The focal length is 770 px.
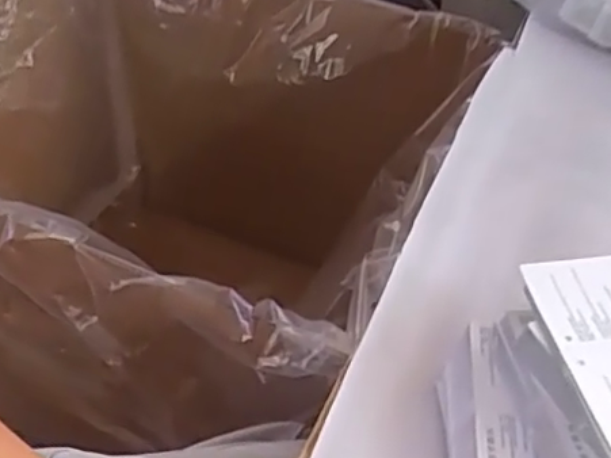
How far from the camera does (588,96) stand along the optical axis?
2.028 feet

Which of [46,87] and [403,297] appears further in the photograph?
[46,87]

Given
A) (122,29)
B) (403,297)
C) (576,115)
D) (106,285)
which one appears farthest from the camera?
(122,29)

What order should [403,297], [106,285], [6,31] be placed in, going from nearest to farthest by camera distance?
[403,297] < [106,285] < [6,31]

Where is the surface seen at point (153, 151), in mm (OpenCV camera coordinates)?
(-235, -119, 1162)

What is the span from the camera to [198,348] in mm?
701

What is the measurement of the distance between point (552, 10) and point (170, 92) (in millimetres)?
521

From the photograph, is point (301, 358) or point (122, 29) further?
point (122, 29)

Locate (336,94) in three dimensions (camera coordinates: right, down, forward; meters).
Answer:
(0.034, -0.168, 0.988)

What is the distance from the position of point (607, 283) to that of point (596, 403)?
6.7 cm

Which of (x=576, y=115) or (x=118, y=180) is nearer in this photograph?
(x=576, y=115)

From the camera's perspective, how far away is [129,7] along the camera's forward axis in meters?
1.000

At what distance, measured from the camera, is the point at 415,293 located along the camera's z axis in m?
0.504

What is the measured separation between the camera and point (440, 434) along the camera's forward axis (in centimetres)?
43.9

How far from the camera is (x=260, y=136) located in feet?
3.499

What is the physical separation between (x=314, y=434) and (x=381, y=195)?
23.78 inches

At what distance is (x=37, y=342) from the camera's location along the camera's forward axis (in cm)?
82.3

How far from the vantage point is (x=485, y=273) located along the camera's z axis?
522 millimetres

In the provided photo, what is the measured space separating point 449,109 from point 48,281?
1.753ft

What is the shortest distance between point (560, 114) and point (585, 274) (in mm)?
245

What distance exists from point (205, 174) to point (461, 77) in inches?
16.07

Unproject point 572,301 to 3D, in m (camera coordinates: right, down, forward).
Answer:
(0.125, 0.035, 0.387)

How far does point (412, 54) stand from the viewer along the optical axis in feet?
3.216
